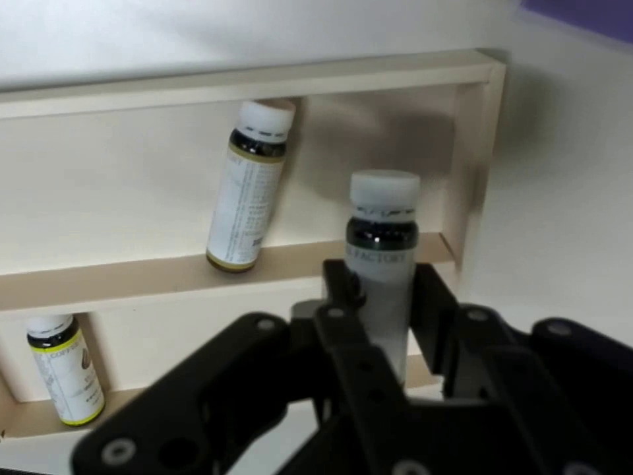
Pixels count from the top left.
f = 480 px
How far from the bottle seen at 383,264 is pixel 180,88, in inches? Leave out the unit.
3.7

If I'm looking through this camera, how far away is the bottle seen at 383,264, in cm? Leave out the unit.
15.8

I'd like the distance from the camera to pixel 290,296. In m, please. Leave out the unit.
0.253

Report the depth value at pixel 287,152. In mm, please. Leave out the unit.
212

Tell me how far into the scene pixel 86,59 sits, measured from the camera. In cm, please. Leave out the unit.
18.2

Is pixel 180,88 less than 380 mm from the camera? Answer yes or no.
yes

